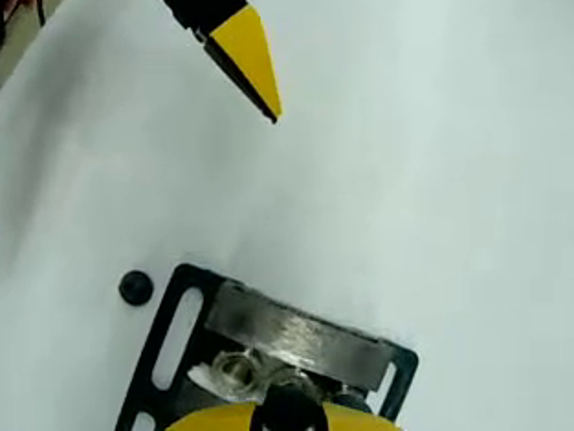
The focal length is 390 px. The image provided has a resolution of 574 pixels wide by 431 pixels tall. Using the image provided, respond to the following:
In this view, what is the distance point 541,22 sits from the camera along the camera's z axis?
25.6 cm

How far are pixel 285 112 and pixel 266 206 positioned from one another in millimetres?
57

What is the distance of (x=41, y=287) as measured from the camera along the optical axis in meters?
0.189

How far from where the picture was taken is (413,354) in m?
0.188

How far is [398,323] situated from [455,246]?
5.6 centimetres

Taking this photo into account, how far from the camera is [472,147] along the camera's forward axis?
0.223 metres

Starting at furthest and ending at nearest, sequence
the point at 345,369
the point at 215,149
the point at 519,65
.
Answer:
the point at 519,65
the point at 215,149
the point at 345,369

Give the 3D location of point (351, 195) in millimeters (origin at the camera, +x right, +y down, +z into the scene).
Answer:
(35, -11, 211)

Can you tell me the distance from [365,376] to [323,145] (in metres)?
0.126

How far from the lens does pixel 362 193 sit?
8.34 inches

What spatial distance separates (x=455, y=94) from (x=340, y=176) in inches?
4.01

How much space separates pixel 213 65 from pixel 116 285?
0.465 feet

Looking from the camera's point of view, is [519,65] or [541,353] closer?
[541,353]

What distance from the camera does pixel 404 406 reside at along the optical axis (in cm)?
18.9

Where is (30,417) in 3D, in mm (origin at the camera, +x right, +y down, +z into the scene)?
(-153, 121, 172)

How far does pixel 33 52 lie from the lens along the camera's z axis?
0.221 metres

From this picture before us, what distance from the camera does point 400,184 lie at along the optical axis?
8.45 inches

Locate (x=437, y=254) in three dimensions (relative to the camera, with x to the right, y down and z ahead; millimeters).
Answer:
(85, 22, 208)

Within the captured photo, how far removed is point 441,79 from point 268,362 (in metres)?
0.203

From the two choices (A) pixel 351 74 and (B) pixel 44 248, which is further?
(A) pixel 351 74

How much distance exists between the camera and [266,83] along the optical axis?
5.84 inches

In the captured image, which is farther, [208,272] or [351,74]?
[351,74]

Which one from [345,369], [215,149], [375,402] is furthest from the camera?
[215,149]
